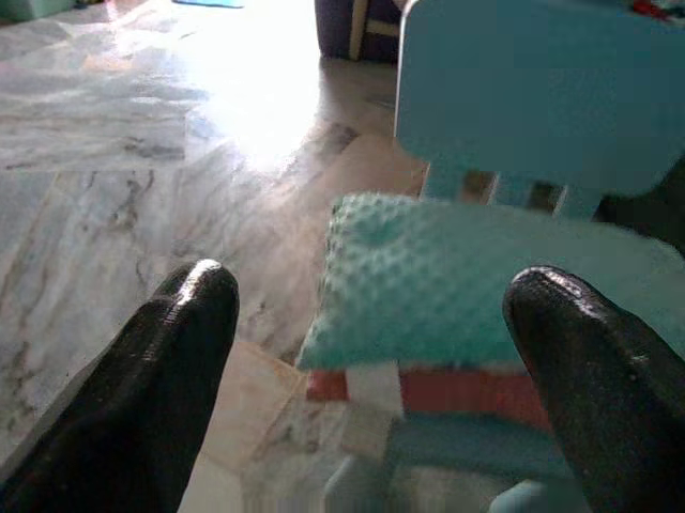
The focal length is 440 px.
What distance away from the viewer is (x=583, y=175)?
1.853 ft

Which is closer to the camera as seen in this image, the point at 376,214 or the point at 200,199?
the point at 376,214

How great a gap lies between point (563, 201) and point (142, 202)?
101.3cm

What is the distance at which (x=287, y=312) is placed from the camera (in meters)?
0.96

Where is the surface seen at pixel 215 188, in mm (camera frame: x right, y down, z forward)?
(-376, -197, 1236)

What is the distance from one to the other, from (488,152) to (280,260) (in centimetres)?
63.6

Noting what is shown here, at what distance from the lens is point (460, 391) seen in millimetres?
437

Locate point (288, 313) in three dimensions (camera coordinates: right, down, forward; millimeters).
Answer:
(-131, 124, 962)

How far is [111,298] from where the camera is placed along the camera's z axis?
93.4cm

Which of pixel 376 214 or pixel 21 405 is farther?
pixel 21 405

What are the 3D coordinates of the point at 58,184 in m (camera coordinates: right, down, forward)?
(-0.784, -0.200, 1.168)

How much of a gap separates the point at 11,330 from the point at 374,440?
0.80 m

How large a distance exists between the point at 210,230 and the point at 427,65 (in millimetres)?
774

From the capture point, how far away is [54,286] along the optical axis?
93.8 centimetres

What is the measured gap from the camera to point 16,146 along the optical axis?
125.8 centimetres

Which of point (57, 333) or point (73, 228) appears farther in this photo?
point (73, 228)

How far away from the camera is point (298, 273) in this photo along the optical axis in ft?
3.44

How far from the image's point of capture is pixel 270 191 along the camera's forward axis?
1255 millimetres

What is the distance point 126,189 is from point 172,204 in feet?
0.47

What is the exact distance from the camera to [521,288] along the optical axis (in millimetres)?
102

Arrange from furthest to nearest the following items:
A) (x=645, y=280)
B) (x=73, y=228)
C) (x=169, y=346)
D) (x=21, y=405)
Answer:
(x=73, y=228), (x=21, y=405), (x=645, y=280), (x=169, y=346)

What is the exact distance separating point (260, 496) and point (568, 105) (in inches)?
28.70

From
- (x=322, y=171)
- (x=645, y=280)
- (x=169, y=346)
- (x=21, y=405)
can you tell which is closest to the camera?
(x=169, y=346)
